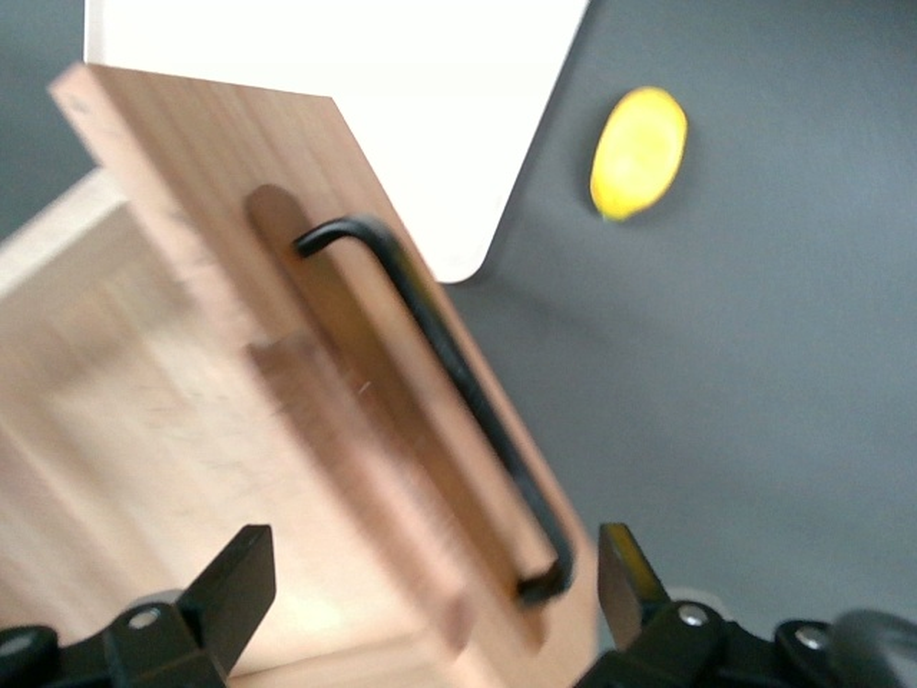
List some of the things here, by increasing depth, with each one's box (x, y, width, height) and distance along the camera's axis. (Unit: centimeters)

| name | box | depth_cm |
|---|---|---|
| wooden drawer | [0, 66, 596, 622] | 30.2 |
| yellow lemon | [590, 87, 98, 134] | 35.5 |
| white board | [85, 0, 501, 282] | 41.0 |

